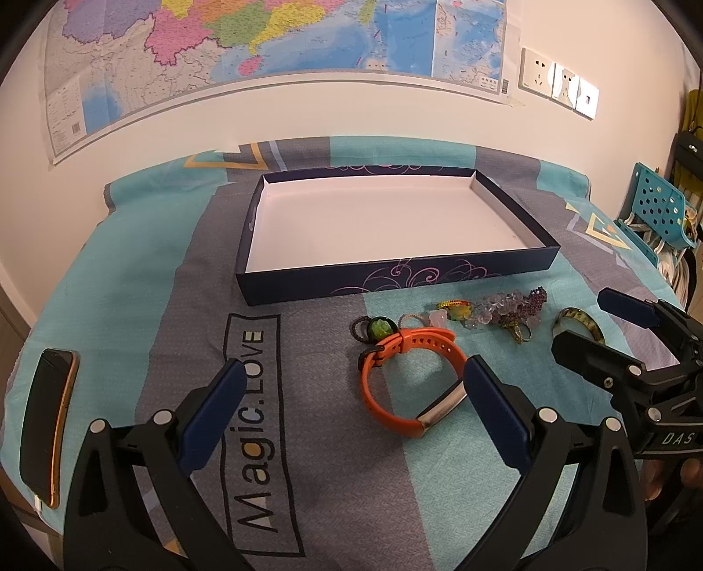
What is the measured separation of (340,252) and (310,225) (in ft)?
0.175

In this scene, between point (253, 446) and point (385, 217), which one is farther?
point (385, 217)

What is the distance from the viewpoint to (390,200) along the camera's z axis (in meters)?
0.311

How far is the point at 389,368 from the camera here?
0.162 m

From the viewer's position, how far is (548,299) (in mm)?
204

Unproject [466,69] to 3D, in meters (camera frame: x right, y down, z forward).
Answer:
(0.184, -0.350, 0.309)

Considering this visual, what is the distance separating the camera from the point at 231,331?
175 mm

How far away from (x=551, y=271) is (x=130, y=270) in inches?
17.73

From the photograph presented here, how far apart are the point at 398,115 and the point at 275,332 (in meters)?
0.376

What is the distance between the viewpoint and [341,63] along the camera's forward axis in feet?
0.979

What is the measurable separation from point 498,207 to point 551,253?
116 mm

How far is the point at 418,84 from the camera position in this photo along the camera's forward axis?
0.331 m

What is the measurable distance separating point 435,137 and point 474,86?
0.405 ft

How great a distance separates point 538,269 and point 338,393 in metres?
0.226

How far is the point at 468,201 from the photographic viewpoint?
1.063ft

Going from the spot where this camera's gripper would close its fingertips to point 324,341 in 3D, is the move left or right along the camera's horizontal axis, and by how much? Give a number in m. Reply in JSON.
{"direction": "left", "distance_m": 0.020}

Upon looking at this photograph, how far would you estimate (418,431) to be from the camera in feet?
0.387

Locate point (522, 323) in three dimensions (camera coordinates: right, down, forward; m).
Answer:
(0.134, 0.032, 0.183)

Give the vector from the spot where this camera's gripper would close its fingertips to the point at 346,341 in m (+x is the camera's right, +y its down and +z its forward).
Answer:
(-0.005, 0.003, 0.046)

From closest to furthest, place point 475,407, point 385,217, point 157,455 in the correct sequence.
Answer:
point 157,455 < point 475,407 < point 385,217

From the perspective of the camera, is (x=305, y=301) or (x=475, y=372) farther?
(x=305, y=301)

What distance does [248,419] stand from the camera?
0.435 feet

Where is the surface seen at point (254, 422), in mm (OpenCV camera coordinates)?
(-57, 79, 132)

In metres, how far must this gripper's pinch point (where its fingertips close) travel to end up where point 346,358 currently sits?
0.039

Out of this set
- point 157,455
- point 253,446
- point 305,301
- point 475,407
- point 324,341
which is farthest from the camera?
point 305,301

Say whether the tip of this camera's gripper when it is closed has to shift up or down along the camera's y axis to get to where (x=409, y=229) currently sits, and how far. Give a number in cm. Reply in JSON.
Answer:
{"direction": "up", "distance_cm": 8.9}

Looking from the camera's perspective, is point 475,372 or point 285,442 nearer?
point 475,372
